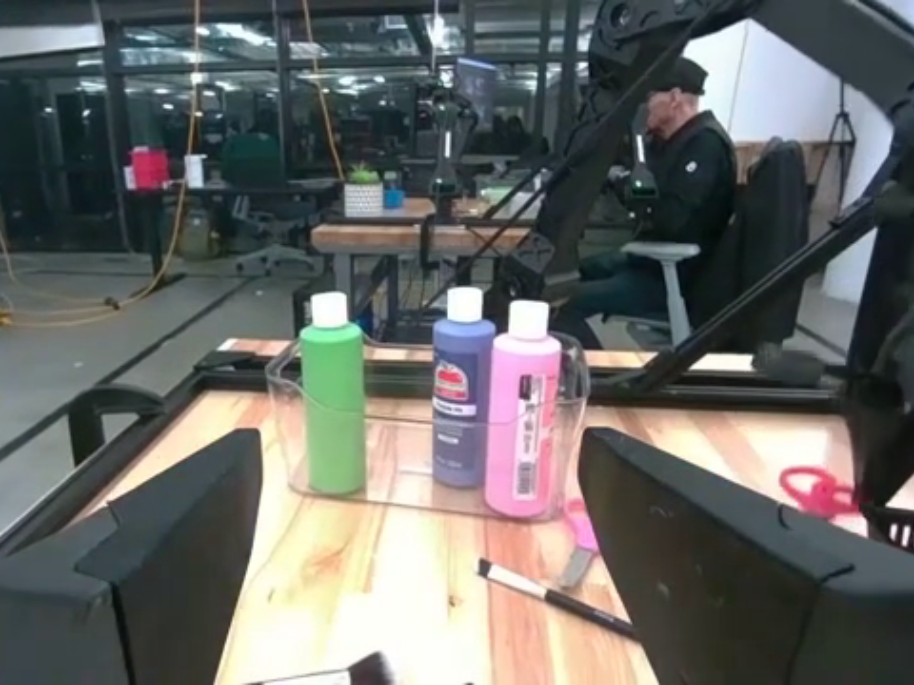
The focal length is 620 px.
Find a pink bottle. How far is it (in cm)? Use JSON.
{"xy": [526, 358], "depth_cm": 43.6}
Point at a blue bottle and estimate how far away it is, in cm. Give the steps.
Location: (467, 332)
Edge pixels: (452, 486), (468, 289)
Size in pixels = sqrt((468 - 452)^2 + (486 - 289)^2) = 198 px
Real size ≈ 15.7 cm
Depth = focal length * real size / size in pixels = 620 * 15.7 / 198 = 49.2 cm
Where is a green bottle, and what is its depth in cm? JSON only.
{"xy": [330, 339], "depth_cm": 46.5}
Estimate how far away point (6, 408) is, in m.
2.65
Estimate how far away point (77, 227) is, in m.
4.88
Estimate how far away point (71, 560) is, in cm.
6.0
